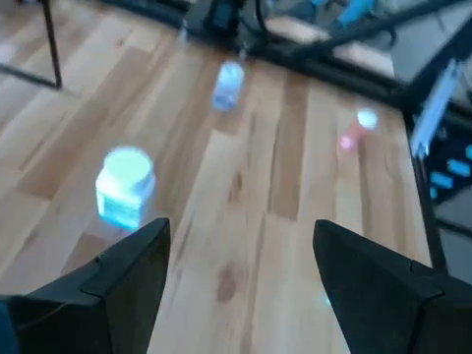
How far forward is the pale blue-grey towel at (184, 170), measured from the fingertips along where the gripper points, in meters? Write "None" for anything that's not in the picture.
None
